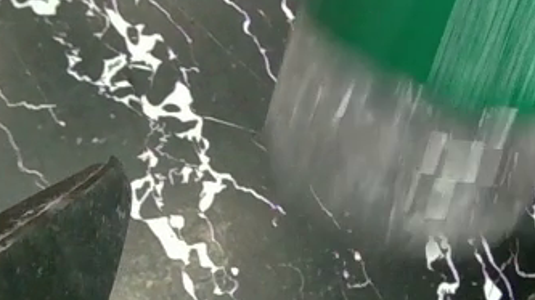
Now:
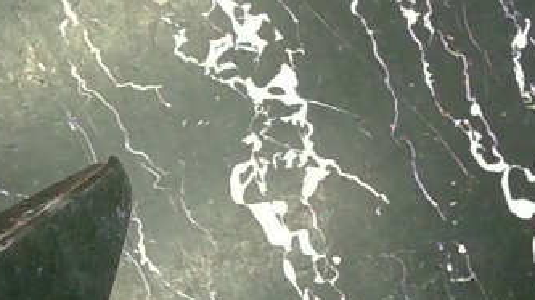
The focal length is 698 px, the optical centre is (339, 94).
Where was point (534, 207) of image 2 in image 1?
[424, 214]
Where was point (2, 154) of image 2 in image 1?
out of view
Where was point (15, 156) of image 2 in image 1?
out of view
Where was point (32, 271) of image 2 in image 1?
on the gripper
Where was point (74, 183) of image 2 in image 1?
on the gripper
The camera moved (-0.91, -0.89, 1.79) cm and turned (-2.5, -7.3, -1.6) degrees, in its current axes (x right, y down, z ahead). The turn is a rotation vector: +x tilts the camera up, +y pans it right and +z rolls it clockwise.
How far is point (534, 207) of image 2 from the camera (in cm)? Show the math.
Match in image 1: (424, 214)
Lens distortion: small
With the camera's turn undone = (424, 214) rotated by (2.5, 7.3, 1.6) degrees = (512, 189)
Disparity in x = 512 - 534 = -22 px
Pixels from centre = 512 - 339 = 173 px
Depth = (focal length × move right - pixels from centre × move ahead) / disparity = (698 × (-0.91) - 173 × 1.79) / (-22) = (-635.18 - 309.67) / (-22) = -944.85 / (-22) = 42.9 cm
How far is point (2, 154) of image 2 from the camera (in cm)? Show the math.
Match in image 1: out of view, so can't triangulate
Depth by eye ≈ 30.0 cm
